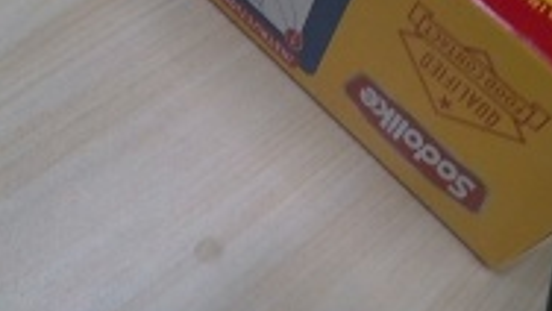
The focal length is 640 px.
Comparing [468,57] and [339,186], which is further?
[339,186]

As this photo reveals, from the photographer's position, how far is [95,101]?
15.6 centimetres

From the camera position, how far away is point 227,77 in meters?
0.171

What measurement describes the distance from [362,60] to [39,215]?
81 millimetres

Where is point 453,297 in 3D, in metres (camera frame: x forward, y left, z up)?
(0.152, -0.041, -0.034)

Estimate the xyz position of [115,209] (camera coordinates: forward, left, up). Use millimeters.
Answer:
(141, 36, -12)

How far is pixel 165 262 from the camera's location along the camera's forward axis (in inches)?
5.40

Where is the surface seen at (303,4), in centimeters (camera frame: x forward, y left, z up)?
(15.8, -0.6, 3.6)

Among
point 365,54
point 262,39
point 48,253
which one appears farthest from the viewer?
point 262,39

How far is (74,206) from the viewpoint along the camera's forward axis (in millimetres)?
138

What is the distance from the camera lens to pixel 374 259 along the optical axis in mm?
153

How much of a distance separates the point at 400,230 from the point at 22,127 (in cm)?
9.4

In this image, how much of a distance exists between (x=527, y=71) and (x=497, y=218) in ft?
0.121

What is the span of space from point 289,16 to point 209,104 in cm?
2.9

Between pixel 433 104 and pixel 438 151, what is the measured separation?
12 millimetres

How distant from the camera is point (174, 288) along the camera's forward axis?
134 millimetres

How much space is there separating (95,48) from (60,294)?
6.8cm

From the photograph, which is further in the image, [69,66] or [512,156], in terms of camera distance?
[69,66]

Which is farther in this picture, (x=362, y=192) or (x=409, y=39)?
(x=362, y=192)

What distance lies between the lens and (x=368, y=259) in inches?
5.99

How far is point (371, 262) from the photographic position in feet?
0.497

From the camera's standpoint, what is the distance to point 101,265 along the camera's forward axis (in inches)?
5.22

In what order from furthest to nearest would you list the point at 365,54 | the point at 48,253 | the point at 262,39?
the point at 262,39
the point at 365,54
the point at 48,253
